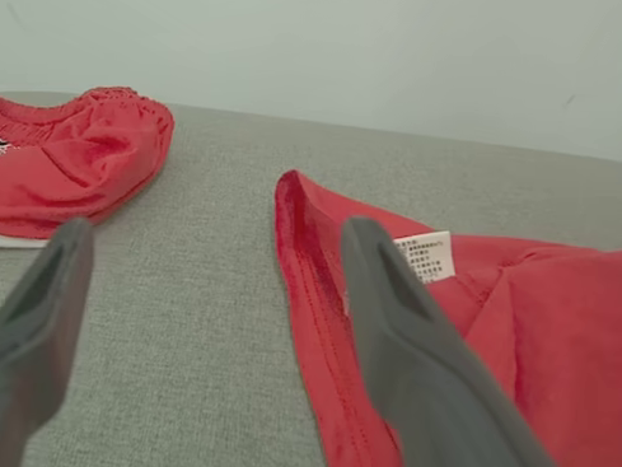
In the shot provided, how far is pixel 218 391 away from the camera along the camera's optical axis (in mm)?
243

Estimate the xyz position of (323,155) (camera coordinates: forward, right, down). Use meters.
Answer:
(0.425, 0.008, -0.053)

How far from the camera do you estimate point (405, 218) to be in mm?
352

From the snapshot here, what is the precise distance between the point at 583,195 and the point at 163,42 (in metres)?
0.417

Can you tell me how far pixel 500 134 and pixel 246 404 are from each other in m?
0.523

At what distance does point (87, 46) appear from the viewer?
62.2 cm

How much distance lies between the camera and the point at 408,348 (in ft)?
0.273

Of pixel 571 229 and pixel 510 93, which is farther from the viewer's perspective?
pixel 510 93

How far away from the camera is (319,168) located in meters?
0.405

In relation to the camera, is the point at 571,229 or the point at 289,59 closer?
the point at 571,229

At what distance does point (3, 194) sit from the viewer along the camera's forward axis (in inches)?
11.33

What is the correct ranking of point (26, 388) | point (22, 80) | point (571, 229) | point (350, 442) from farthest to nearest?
point (22, 80)
point (571, 229)
point (350, 442)
point (26, 388)

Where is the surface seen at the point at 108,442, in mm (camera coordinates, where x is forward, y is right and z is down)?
(219, -74, 77)

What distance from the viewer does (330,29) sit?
0.623 meters

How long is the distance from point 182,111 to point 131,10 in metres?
0.199

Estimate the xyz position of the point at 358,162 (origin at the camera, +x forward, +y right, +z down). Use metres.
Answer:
(0.426, 0.031, -0.048)

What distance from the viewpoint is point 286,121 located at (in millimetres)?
484

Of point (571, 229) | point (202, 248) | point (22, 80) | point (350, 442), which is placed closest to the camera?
point (350, 442)

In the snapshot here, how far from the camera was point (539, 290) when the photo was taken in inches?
10.09

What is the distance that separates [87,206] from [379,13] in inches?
16.65

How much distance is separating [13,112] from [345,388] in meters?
0.312

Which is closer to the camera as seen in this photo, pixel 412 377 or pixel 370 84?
pixel 412 377

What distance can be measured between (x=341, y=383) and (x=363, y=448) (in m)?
0.028
